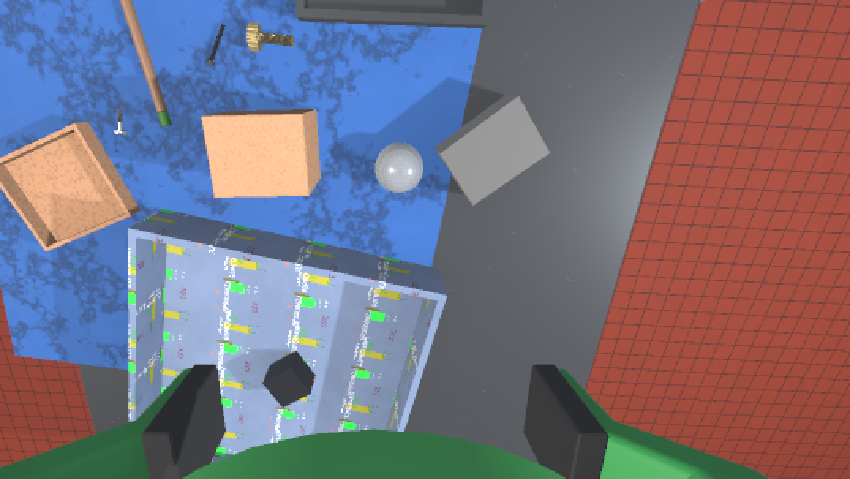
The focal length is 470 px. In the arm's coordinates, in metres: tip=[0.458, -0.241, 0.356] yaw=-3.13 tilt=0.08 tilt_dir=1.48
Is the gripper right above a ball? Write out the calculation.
Ball: at (398, 168)
Where the gripper would land: (377, 183)
Gap right in the picture ≈ 0.017 m
Gap up in the picture ≈ 0.019 m
Picture right, in the arm's axes = (cos(yaw), sin(yaw)) = (cos(-3.13), sin(-3.13)) = (-1.000, -0.012)
Picture up, in the arm's axes = (-sin(yaw), cos(yaw)) = (0.012, -1.000)
Move = gap right × picture right + gap up × picture up = 0.017 × (-1.000, -0.012) + 0.019 × (0.012, -1.000) = (-0.017, -0.019) m
Target = tip + move = (0.458, -0.241) + (-0.017, -0.019) = (0.441, -0.260) m
Distance to move = √((-0.017)² + (-0.019)²) = 0.025 m
Lined up (within 0.02 m)? 0.025 ≥ 0.02, so no
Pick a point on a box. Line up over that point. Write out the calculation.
Box: at (263, 152)
Where the gripper would land: (377, 183)
Gap right in the picture ≈ -0.081 m
Gap up in the picture ≈ 0.035 m
Picture right, in the arm's axes = (cos(yaw), sin(yaw)) = (cos(-3.13), sin(-3.13)) = (-1.000, -0.012)
Picture up, in the arm's axes = (-sin(yaw), cos(yaw)) = (0.012, -1.000)
Move = gap right × picture right + gap up × picture up = -0.081 × (-1.000, -0.012) + 0.035 × (0.012, -1.000) = (0.081, -0.034) m
Target = tip + move = (0.458, -0.241) + (0.081, -0.034) = (0.539, -0.275) m
Distance to move = √(0.081² + (-0.034)²) = 0.088 m
Lined up to begin with (within 0.02 m)? 0.088 ≥ 0.02, so no
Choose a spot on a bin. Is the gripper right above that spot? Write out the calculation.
Bin: at (277, 321)
Where the gripper would land: (377, 183)
Gap right in the picture ≈ -0.100 m
Gap up in the picture ≈ -0.136 m
Picture right, in the arm's axes = (cos(yaw), sin(yaw)) = (cos(-3.13), sin(-3.13)) = (-1.000, -0.012)
Picture up, in the arm's axes = (-sin(yaw), cos(yaw)) = (0.012, -1.000)
Move = gap right × picture right + gap up × picture up = -0.100 × (-1.000, -0.012) + (-0.136) × (0.012, -1.000) = (0.098, 0.137) m
Target = tip + move = (0.458, -0.241) + (0.098, 0.137) = (0.556, -0.104) m
Distance to move = √(0.098² + 0.137²) = 0.168 m
Lined up (within 0.02 m)? 0.168 ≥ 0.02, so no
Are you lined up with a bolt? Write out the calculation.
Bolt: at (264, 38)
Where the gripper would land: (377, 183)
Gap right in the picture ≈ -0.086 m
Gap up in the picture ≈ 0.109 m
Picture right, in the arm's axes = (cos(yaw), sin(yaw)) = (cos(-3.13), sin(-3.13)) = (-1.000, -0.012)
Picture up, in the arm's axes = (-sin(yaw), cos(yaw)) = (0.012, -1.000)
Move = gap right × picture right + gap up × picture up = -0.086 × (-1.000, -0.012) + 0.109 × (0.012, -1.000) = (0.087, -0.108) m
Target = tip + move = (0.458, -0.241) + (0.087, -0.108) = (0.545, -0.349) m
Distance to move = √(0.087² + (-0.108)²) = 0.139 m
Lined up (within 0.02 m)? 0.139 ≥ 0.02, so no
